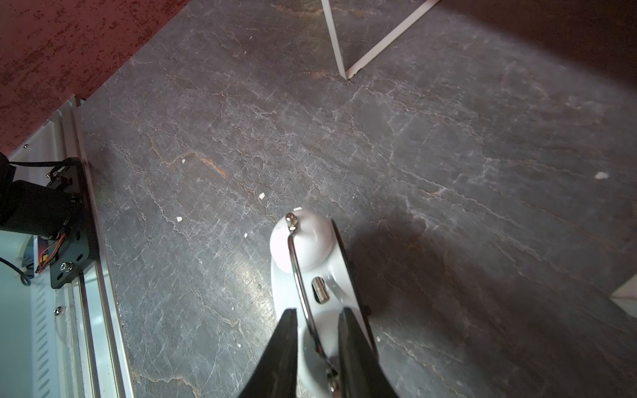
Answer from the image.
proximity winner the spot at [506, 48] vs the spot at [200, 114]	spot at [506, 48]
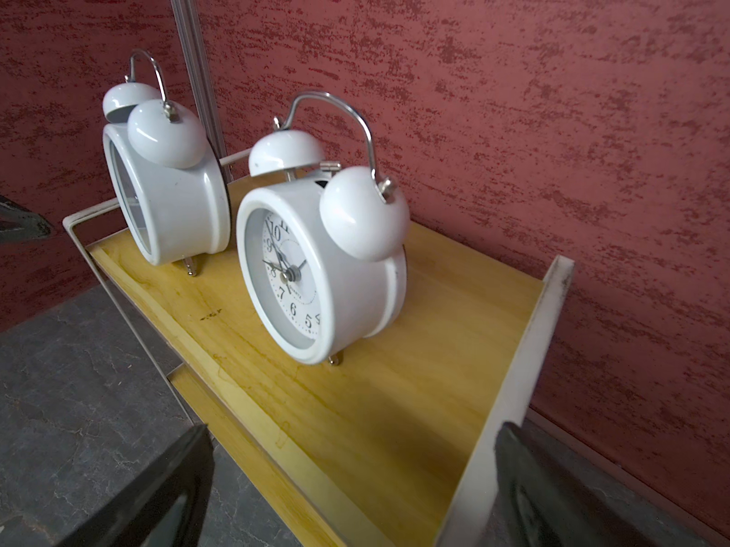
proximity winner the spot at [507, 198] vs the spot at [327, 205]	spot at [327, 205]
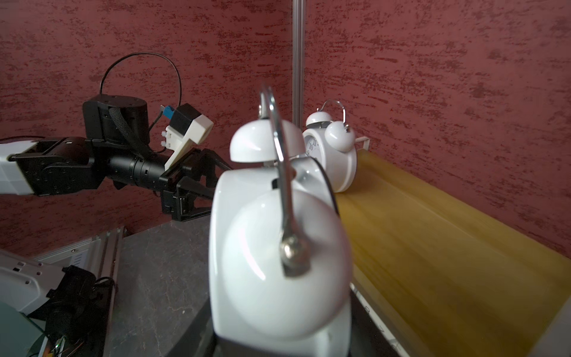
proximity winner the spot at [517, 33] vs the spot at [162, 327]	spot at [517, 33]
